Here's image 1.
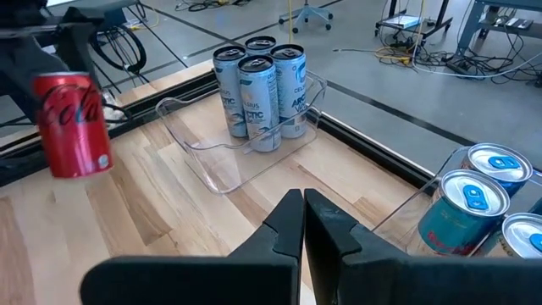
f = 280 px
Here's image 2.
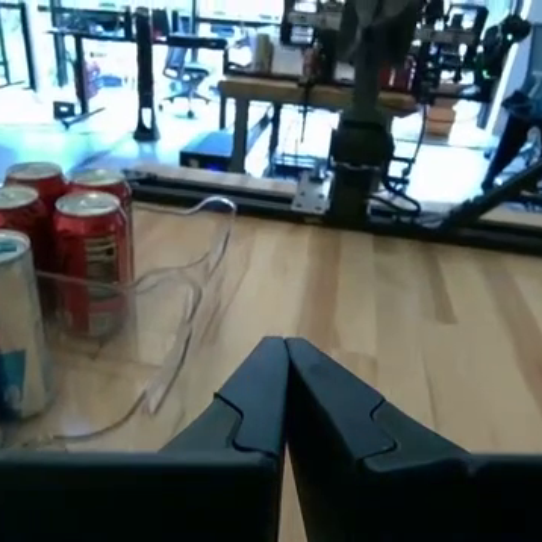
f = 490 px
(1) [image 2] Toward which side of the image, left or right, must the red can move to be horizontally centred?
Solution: right
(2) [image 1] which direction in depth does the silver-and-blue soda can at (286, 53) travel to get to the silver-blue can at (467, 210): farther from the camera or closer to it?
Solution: closer
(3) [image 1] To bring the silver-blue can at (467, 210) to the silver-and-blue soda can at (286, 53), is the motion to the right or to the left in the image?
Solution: left
